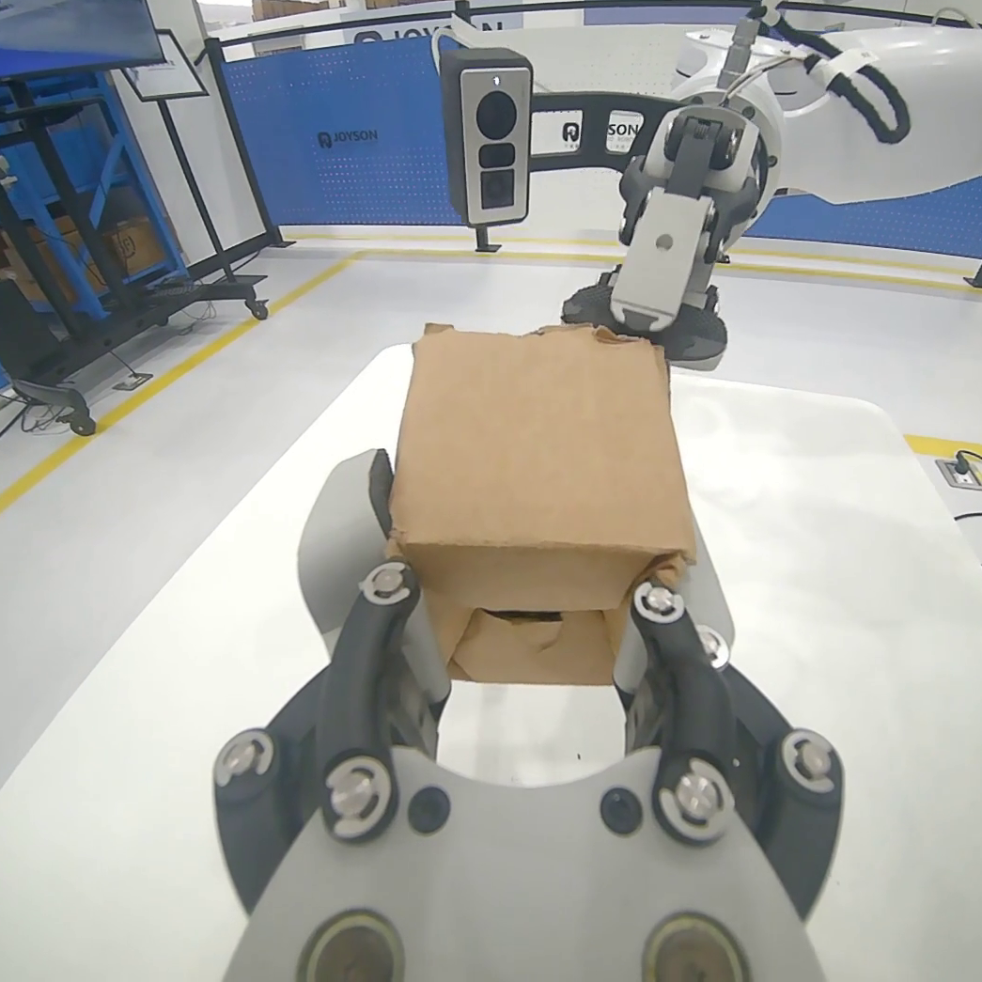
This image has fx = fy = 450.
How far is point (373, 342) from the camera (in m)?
1.90
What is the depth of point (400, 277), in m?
2.45
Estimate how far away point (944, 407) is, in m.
1.51
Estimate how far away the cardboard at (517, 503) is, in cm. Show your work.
True span ≈ 6.6 cm
Opposite edges: (391, 500), (690, 508)
Span in the image = sqrt((690 - 391)^2 + (508 - 500)^2) = 299 px
Depth = focal length * true span / span in the image = 450 * 6.6 / 299 = 9.9 cm
